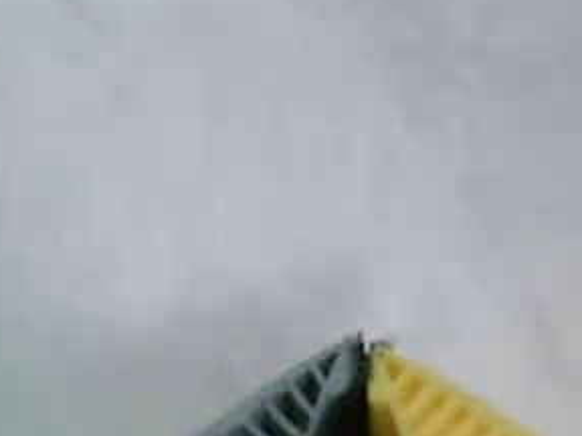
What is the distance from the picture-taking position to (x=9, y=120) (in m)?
0.169

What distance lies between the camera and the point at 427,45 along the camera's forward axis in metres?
0.156

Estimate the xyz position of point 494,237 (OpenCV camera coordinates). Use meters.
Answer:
(0.033, 0.003, 0.147)

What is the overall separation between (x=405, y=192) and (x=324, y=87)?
0.024 m

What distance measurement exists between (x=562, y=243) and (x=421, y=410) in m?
0.047

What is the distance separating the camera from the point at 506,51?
153 mm

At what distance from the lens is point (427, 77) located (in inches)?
6.11

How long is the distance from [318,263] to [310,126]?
2.4cm

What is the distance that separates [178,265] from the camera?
6.17 inches

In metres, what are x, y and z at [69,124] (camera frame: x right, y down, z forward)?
(-0.038, -0.016, 0.166)

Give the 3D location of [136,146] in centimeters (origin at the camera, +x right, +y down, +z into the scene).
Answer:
(-2.6, -1.2, 16.3)

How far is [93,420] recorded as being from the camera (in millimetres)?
154

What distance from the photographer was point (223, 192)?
0.158 m

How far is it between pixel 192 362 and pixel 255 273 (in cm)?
1.7

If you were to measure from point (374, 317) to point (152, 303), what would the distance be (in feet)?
0.122

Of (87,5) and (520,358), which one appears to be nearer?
(520,358)

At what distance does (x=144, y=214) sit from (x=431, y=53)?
0.056m

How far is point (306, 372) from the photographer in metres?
0.120

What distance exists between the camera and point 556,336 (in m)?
0.141
